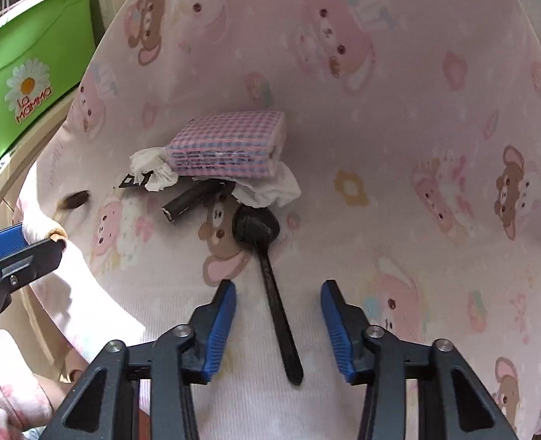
**Which is at a greater distance from the camera, the point at (x=158, y=402) or the point at (x=265, y=118)?**
The point at (x=265, y=118).

**Which is nearer in depth, the point at (x=290, y=164) or the point at (x=440, y=247)?**
The point at (x=440, y=247) is closest.

**From where this photo was taken, how far away is the point at (x=299, y=271)? Give it in cm.**
I'd say 13.6 centimeters.

**Which of the point at (x=299, y=110) and the point at (x=461, y=326) is at the front, depth-wise?**
The point at (x=461, y=326), it seems.

